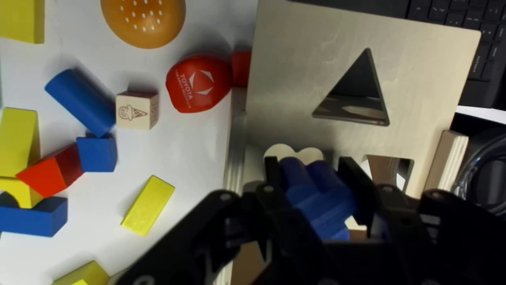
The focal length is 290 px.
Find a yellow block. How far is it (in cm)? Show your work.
Location: (146, 208)
Edges: (132, 231), (163, 181)
Size in pixels = sqrt((163 - 132)^2 + (231 - 181)^2) = 59 px
Actual size: about 5.9 cm
Distance = focal length * actual size / size in pixels = 290 * 5.9 / 59 = 29.0 cm
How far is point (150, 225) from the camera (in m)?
0.304
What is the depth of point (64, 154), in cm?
26.8
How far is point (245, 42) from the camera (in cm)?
27.1
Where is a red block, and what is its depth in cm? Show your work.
Location: (53, 173)
Edges: (45, 158), (62, 190)
Size in pixels = sqrt((62 - 45)^2 + (190 - 158)^2) = 36 px
Actual size: about 3.1 cm
Distance = focal length * actual size / size in pixels = 290 * 3.1 / 36 = 25.0 cm
